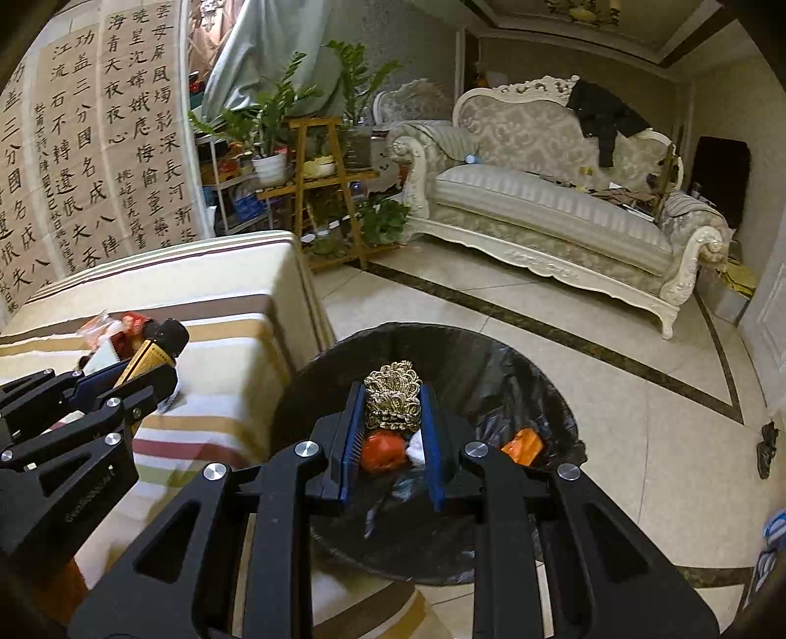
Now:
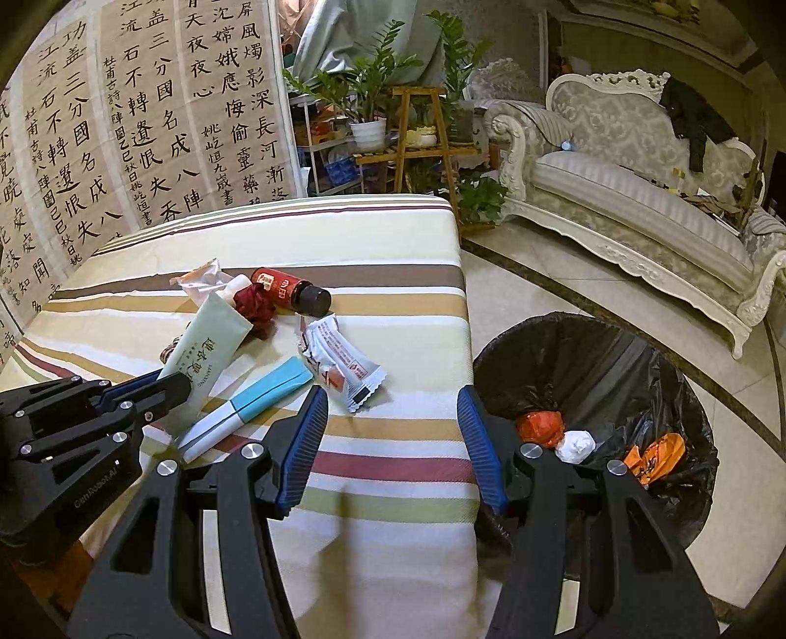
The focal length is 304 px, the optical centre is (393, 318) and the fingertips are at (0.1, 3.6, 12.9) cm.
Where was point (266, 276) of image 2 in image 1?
[128, 318]
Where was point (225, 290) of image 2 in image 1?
[107, 331]
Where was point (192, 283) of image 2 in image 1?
[90, 327]
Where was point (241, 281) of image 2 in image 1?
[116, 323]
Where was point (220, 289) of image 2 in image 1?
[103, 331]
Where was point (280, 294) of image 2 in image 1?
[135, 331]
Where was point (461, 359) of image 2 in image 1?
[239, 371]
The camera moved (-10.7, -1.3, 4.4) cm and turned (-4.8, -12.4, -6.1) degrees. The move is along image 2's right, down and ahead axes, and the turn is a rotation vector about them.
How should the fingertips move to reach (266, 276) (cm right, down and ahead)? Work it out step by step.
Same point in image 1: (128, 318)
Lens distortion: too large to triangulate
Depth by eye: about 21.6 cm
Right of the camera: about -9.7 cm
Down from the camera: about -3.2 cm
From the fingertips = (right, down, depth) - fingertips = (-9.7, -3.2, 21.6) - (0.1, 3.6, 12.9) = (-9.8, -6.8, 8.7) cm
If I closed now, would that point be between the fingertips? no
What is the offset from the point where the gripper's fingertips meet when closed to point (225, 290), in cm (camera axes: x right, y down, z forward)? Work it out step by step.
Same point in image 1: (107, 331)
Lens distortion: too large to triangulate
Depth by eye: about 20.5 cm
Right of the camera: about -12.9 cm
Down from the camera: about -2.1 cm
From the fingertips = (right, down, depth) - fingertips = (-12.9, -2.1, 20.5) - (0.1, 3.6, 12.9) = (-13.0, -5.7, 7.6) cm
If I closed now, would that point be between the fingertips? no
